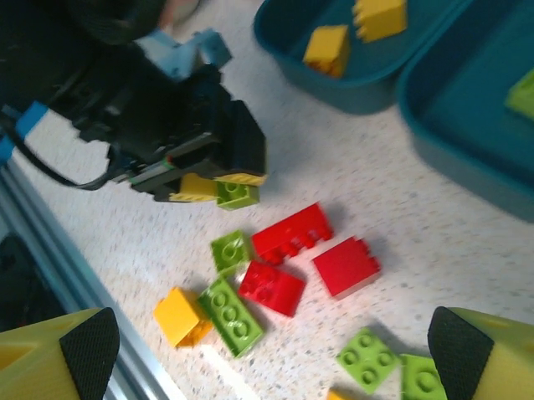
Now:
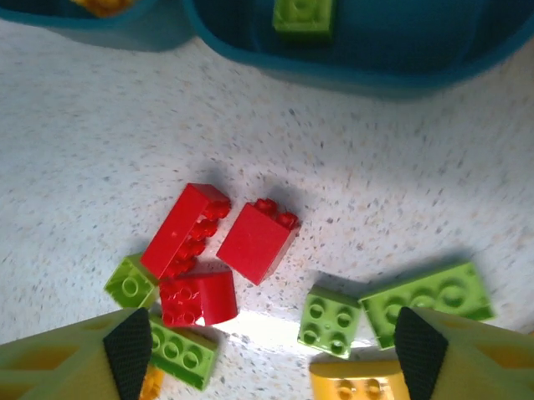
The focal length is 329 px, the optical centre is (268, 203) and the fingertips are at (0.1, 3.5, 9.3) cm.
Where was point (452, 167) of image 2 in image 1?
[525, 295]
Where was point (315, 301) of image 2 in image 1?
[367, 334]
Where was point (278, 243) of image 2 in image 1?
[361, 275]
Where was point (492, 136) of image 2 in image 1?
out of view
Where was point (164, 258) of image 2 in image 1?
[270, 243]
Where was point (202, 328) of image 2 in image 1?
[261, 312]
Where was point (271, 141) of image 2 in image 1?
[386, 207]
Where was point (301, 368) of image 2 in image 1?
[321, 388]
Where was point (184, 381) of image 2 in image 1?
[225, 343]
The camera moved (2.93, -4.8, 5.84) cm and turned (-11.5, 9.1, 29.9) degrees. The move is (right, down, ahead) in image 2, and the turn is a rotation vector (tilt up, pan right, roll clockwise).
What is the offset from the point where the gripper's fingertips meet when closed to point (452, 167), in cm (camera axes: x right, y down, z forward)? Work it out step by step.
In image 1: (525, 295)
Lens distortion: small
Without the rotation = (525, 295) rotated by (11.5, -9.1, -29.9) degrees = (446, 111)
Disparity in y = 111 − 167 = -56 px
Pixels from centre = 111 − 203 = -92 px
Depth = (focal length × move down − pixels from centre × move ahead) ÷ disparity = (329 × (-4.8) − (-92) × 5.84) ÷ (-56) = (-1579.2 − (-537.28)) ÷ (-56) = -1041.92 ÷ (-56) = 18.6 cm
Right of the camera = (x − centre x) × depth ÷ focal length = (452 − 268) × 18.6 ÷ 329 = 10.4 cm
Down from the camera = (y − centre y) × depth ÷ focal length = (167 − 203) × 18.6 ÷ 329 = -2.0 cm
Offset = (right, down, depth) − fingertips = (10.4, -2.0, 18.6) − (0.1, 3.5, 9.3) = (10.3, -5.5, 9.3) cm
If I closed now, would that point be between the fingertips? no
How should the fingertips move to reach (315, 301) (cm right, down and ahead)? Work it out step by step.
In image 1: (367, 334)
Lens distortion: small
Without the rotation = (367, 334) rotated by (11.5, -9.1, -29.9) degrees = (342, 214)
Disparity in y = 214 − 301 = -87 px
Pixels from centre = 214 − 203 = 11 px
Depth = (focal length × move down − pixels from centre × move ahead) ÷ disparity = (329 × (-4.8) − 11 × 5.84) ÷ (-87) = (-1579.2 − 64.24) ÷ (-87) = -1643.44 ÷ (-87) = 18.9 cm
Right of the camera = (x − centre x) × depth ÷ focal length = (315 − 268) × 18.9 ÷ 329 = 2.7 cm
Down from the camera = (y − centre y) × depth ÷ focal length = (301 − 203) × 18.9 ÷ 329 = 5.6 cm
Offset = (right, down, depth) − fingertips = (2.7, 5.6, 18.9) − (0.1, 3.5, 9.3) = (2.6, 2.1, 9.6) cm
If I closed now, would that point be between the fingertips? no
